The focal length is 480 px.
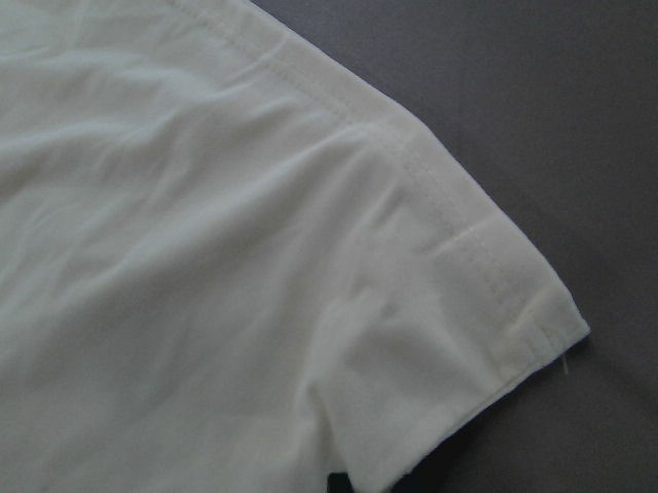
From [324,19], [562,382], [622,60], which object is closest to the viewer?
[562,382]

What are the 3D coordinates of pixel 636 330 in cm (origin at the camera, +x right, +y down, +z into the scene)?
(9.8, 2.7, 15.1)

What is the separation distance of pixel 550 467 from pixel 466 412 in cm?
2.9

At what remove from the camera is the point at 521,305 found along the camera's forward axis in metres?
0.160

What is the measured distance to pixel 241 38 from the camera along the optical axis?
0.214 m

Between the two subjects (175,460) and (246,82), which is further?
(246,82)

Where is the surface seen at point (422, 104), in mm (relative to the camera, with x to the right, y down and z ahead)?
(36, -55, 187)

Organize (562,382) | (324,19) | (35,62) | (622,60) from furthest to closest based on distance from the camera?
(35,62), (324,19), (622,60), (562,382)

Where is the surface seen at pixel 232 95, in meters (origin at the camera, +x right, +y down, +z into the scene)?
(-0.042, -0.066, 0.208)

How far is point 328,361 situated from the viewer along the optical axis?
0.543 feet

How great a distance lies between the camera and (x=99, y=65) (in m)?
0.226

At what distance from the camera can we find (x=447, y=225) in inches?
6.77

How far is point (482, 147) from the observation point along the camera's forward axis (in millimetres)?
177

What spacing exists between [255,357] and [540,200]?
11.7 centimetres

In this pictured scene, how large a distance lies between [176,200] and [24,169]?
7.3 cm

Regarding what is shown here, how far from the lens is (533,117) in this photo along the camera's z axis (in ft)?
0.576

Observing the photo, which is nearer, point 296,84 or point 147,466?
point 147,466

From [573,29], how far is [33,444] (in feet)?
0.828

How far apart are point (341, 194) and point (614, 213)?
9.5 centimetres

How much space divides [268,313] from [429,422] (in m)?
0.068

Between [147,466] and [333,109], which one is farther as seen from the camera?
[333,109]

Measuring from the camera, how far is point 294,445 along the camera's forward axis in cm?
16.0

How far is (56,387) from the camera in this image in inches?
6.87
